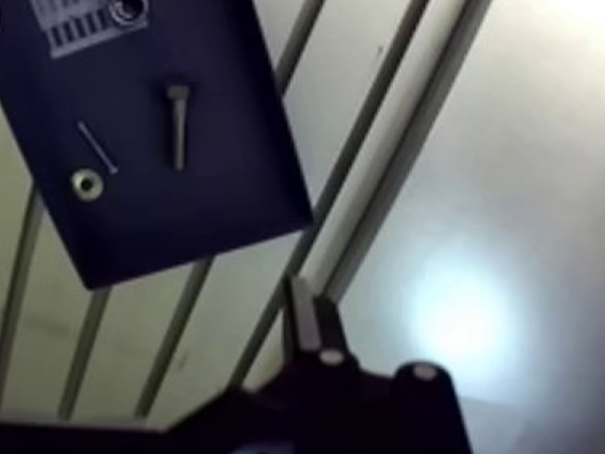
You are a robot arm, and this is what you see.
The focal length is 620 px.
* **farther of the spot at 50,98 and the spot at 596,148:** spot at 596,148
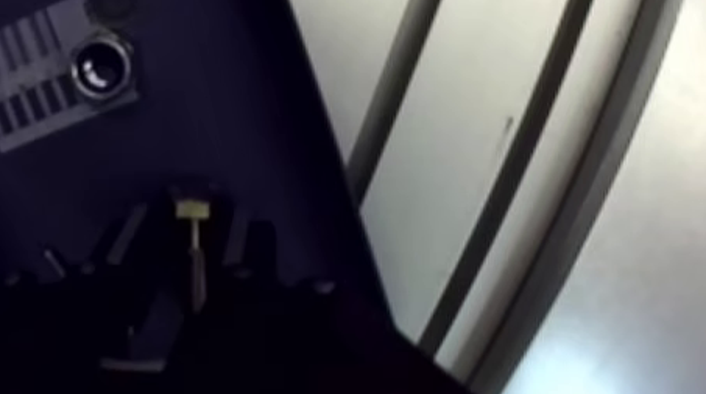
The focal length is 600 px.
* **farther of the spot at 540,295 and the spot at 53,212:** spot at 540,295
